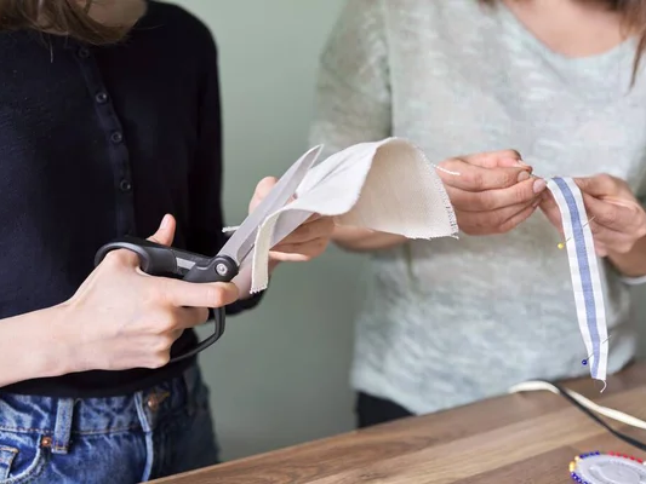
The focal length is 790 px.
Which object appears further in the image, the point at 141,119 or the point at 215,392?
the point at 215,392

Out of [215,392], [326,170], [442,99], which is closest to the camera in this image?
[326,170]

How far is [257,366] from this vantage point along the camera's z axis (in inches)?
46.9

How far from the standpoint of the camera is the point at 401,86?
0.81 metres

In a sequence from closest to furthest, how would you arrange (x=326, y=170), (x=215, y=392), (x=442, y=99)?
1. (x=326, y=170)
2. (x=442, y=99)
3. (x=215, y=392)

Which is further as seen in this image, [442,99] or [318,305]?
[318,305]

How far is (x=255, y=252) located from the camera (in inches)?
20.1

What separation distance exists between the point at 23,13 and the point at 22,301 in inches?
8.8

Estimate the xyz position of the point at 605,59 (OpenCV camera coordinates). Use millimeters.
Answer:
(291, -188, 812)

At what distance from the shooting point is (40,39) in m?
0.64

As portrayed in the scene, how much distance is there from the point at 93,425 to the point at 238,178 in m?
0.56

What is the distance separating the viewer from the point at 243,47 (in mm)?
1107

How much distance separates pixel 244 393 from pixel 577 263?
0.70 meters

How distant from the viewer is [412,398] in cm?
86

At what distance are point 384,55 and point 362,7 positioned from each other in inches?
2.2

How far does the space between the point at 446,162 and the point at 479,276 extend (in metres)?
0.21

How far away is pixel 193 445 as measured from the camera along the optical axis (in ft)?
2.40

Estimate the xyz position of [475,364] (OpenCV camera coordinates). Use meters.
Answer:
(0.16, 0.13, 0.85)

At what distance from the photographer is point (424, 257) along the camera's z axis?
85 cm

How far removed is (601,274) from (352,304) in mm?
487

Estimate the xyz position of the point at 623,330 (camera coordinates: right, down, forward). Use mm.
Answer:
(339, 100, 888)

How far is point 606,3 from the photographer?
834 mm

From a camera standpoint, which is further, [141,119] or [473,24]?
[473,24]
